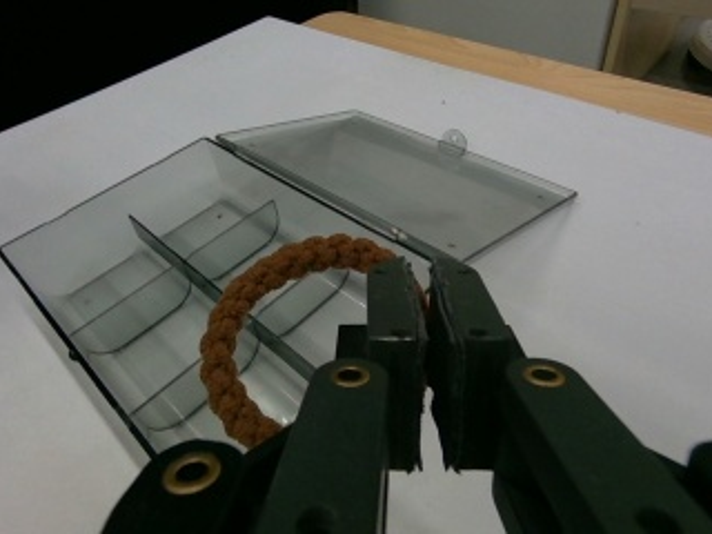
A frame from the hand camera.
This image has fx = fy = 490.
Work out how far the box at (119,279) is from the camera's viewpoint. A rough figure will do. Write numbers in words.
Two hundred seventy-eight millimetres
How long would a straight line from the surface at (203,225) to the box at (119,279) be? A rough figure will do. Write numbers in words.
Fifty-six millimetres
Which has the larger distance to the camera, the surface at (561,334) or the surface at (203,225)?
The surface at (203,225)
